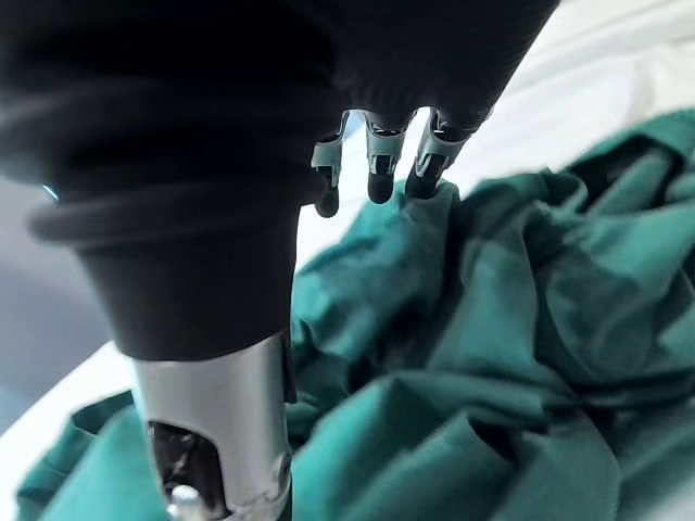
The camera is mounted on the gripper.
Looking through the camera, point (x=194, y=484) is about 0.060 m away.
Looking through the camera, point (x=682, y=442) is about 0.093 m away.
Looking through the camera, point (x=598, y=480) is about 0.094 m away.
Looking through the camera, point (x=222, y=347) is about 0.057 m away.
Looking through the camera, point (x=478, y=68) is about 0.070 m away.
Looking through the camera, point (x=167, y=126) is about 0.044 m away.
